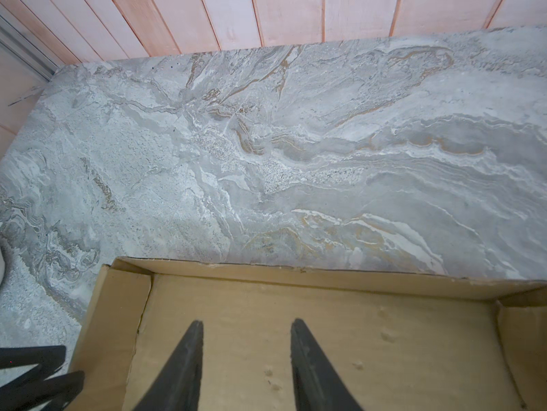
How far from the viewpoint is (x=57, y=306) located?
9.12 inches

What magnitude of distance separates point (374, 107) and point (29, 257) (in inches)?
17.23

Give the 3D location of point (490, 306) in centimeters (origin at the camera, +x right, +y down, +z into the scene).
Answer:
(13.4, 5.9, 16.4)

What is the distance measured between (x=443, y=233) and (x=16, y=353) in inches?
12.10

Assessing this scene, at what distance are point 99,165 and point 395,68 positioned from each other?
367 mm

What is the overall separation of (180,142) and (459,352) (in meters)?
0.298

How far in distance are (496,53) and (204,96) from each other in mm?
286

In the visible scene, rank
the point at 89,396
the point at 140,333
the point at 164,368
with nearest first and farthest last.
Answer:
the point at 164,368 → the point at 89,396 → the point at 140,333

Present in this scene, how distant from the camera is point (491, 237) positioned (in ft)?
0.583

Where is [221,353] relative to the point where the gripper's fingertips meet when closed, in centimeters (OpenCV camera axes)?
(-3.0, 6.4, 9.0)

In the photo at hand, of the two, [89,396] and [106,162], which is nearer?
[89,396]

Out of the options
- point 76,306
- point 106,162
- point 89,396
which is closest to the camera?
point 89,396

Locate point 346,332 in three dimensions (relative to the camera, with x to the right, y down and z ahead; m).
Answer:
(0.050, 0.085, 0.174)

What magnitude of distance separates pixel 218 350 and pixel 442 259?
18.0 centimetres

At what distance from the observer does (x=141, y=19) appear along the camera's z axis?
0.300 meters

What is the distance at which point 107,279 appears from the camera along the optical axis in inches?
6.81

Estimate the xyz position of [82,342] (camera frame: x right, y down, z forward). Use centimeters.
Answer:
(-14.2, 9.5, 15.7)

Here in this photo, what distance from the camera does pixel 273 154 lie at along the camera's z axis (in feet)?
0.771

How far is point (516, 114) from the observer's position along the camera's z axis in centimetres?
20.1

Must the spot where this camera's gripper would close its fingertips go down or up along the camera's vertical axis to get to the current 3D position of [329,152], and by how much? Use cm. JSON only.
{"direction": "up", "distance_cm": 9.5}

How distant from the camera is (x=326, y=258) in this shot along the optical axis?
0.193m

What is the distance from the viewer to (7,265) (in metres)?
0.268

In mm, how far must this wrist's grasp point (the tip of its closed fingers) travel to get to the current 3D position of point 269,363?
104

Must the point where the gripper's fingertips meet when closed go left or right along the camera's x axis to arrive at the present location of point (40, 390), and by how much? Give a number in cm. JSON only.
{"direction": "left", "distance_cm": 12.7}

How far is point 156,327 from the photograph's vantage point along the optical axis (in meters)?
0.202

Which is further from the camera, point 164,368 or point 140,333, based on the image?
point 140,333

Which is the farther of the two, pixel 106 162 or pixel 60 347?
pixel 106 162
